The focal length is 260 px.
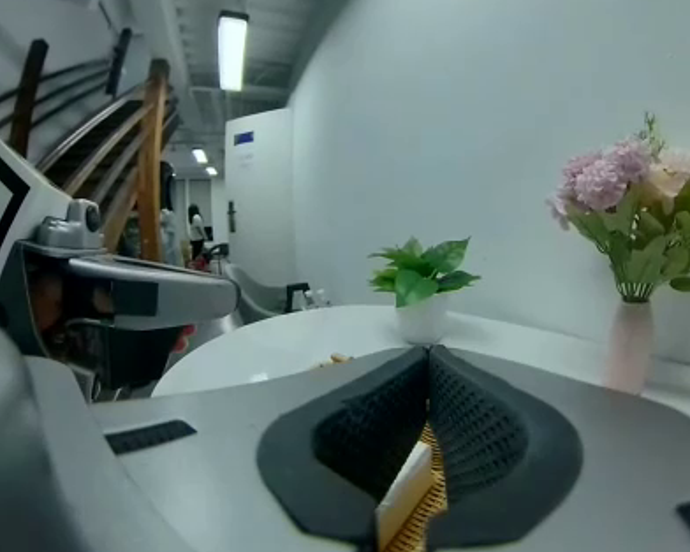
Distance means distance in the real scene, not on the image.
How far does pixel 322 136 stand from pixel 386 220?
968 mm

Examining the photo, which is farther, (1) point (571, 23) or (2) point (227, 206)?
(2) point (227, 206)

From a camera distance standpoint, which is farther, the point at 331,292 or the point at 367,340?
the point at 331,292

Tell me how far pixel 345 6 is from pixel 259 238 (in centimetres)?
234.8

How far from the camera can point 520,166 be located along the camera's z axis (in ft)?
1.343

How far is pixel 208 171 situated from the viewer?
13.722ft

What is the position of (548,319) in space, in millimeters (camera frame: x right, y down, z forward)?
(374, 101, 417)

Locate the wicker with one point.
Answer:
(407, 538)

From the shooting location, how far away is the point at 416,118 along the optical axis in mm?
691

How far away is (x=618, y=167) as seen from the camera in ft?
0.441

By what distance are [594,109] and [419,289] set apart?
41.7cm

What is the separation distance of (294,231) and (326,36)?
174.7 cm

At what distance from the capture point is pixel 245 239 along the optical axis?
306.4 cm

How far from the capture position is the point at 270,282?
118.40 inches

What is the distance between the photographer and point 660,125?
0.159 metres

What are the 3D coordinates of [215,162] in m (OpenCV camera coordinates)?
(-2.178, -1.708, 4.104)

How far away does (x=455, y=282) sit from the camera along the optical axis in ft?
1.401

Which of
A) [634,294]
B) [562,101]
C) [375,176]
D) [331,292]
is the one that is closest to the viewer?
[634,294]
